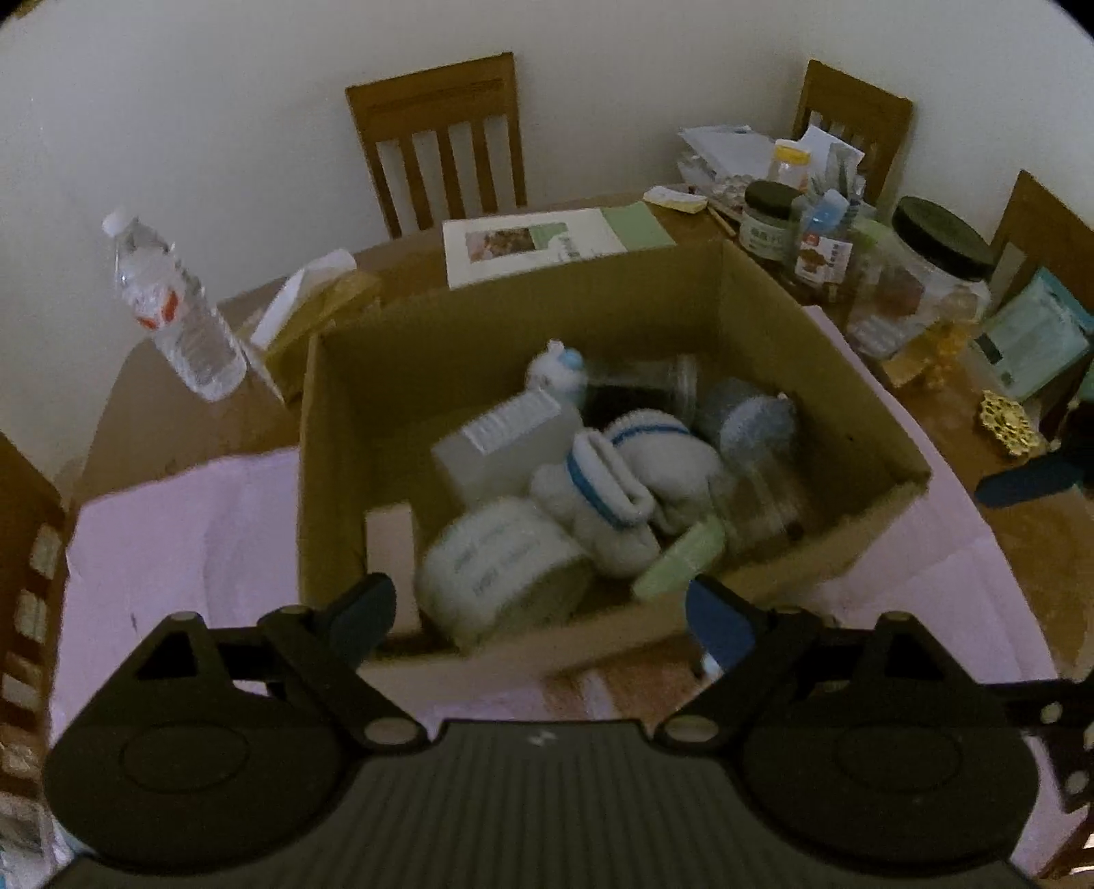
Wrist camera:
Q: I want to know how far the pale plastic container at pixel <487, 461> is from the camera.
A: 27.3 cm
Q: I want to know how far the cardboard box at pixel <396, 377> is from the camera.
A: 33.5 cm
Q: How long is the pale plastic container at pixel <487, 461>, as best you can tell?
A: 8.4 cm
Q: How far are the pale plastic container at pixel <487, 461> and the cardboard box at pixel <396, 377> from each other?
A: 10.9 cm
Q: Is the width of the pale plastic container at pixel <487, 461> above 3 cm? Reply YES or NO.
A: YES
